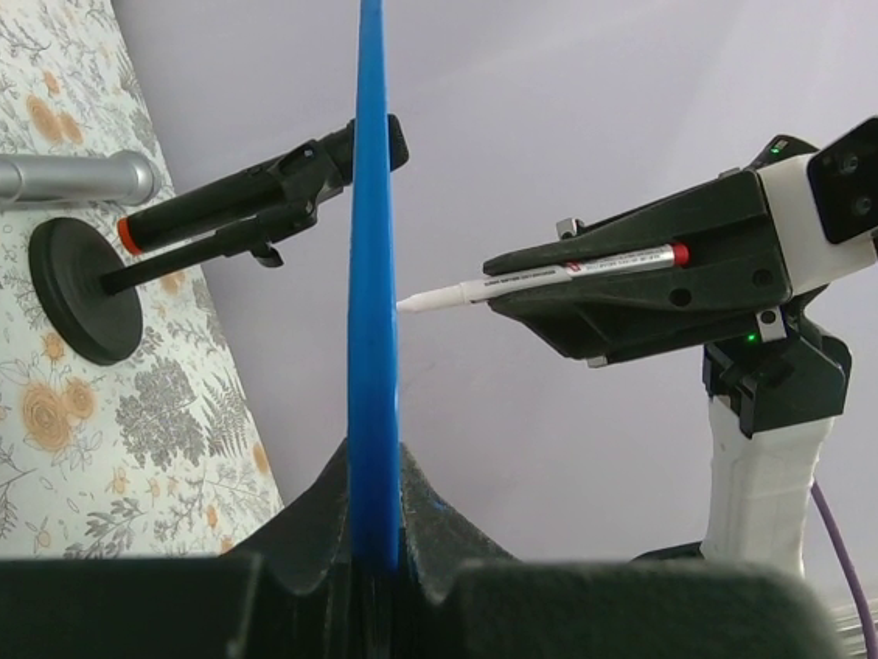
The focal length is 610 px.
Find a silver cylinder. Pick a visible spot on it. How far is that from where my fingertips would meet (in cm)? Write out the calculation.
Where the fingertips would meet: at (378, 452), depth ≈ 14.9 cm
Silver cylinder: at (125, 177), depth ≈ 51.9 cm
Ahead = object depth - fingertip depth = 51.9 - 14.9 = 37.0 cm
Right of the fingertips ≈ -22.1 cm
Down from the fingertips ≈ -19.0 cm
Straight-line distance = √(ahead² + right² + down²) = √(37.0² + (-22.1)² + (-19.0)²) = 47.1 cm
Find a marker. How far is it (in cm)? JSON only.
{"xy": [673, 255], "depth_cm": 26.1}
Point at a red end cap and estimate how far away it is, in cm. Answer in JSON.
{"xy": [132, 247], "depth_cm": 49.6}
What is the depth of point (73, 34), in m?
0.592
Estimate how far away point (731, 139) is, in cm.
72.5
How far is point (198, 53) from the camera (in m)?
0.764
